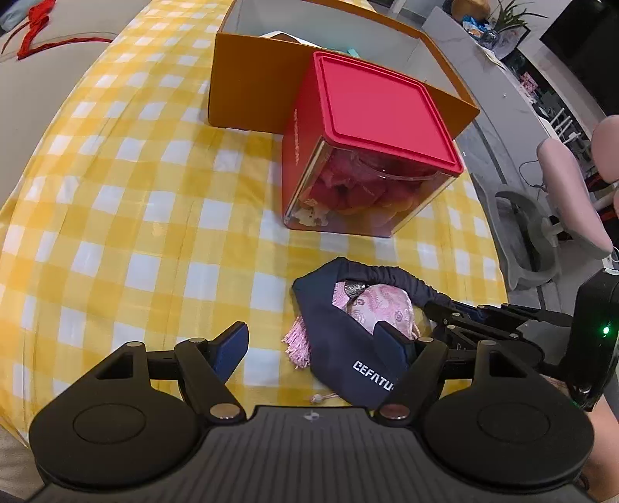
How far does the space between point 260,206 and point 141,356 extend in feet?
0.651

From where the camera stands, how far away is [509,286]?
2.526 ft

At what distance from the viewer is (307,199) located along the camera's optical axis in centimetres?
22.5

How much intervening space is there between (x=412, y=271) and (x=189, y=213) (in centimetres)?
22.4

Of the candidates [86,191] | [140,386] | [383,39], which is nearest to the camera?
[140,386]

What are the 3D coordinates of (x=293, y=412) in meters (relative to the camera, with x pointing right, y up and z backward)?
(-0.004, -0.034, -0.058)

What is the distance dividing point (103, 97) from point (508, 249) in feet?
3.697

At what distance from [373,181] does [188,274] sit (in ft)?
0.529

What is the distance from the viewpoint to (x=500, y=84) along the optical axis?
1.260 meters

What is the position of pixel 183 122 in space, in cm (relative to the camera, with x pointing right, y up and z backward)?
(-13.9, 14.9, -27.1)

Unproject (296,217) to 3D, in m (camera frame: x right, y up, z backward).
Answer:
(-0.012, 0.035, -0.248)

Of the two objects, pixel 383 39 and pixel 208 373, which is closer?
pixel 208 373

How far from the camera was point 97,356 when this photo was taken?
0.556 feet

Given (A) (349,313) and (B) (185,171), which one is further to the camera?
(B) (185,171)

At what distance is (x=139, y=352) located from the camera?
0.265ft

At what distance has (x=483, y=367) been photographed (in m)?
0.071

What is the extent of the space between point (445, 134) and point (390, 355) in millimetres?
189

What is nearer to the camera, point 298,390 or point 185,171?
point 298,390

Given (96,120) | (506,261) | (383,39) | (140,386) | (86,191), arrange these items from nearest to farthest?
(140,386), (86,191), (96,120), (383,39), (506,261)

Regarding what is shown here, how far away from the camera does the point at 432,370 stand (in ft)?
0.245

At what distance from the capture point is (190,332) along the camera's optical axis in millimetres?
203

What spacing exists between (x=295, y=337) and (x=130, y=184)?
8.16 inches

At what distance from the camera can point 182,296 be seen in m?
0.212
